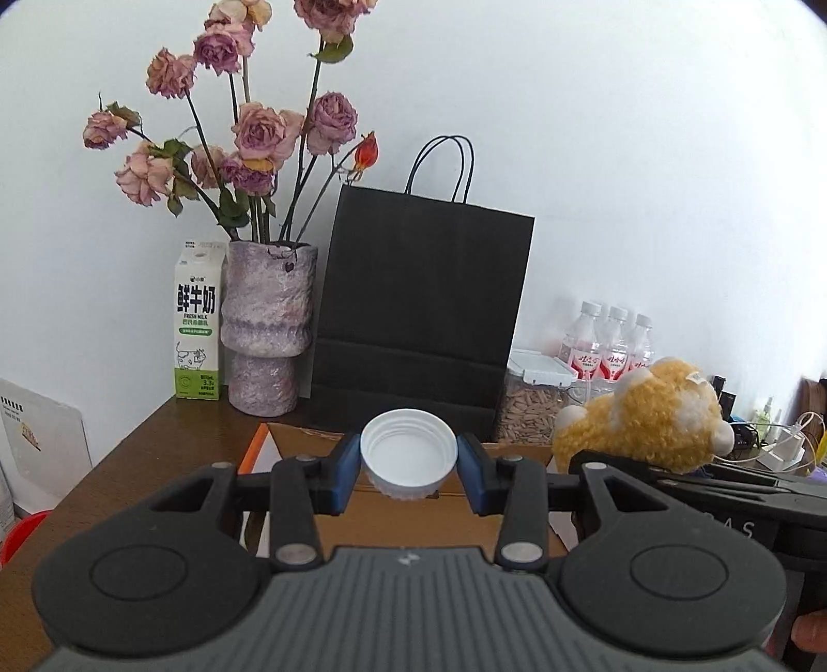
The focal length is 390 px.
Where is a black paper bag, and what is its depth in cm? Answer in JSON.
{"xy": [423, 283], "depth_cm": 48.5}
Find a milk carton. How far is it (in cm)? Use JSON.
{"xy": [199, 269], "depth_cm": 47.5}
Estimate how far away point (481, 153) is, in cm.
54.2
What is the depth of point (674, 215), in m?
0.575
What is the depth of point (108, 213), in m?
0.524
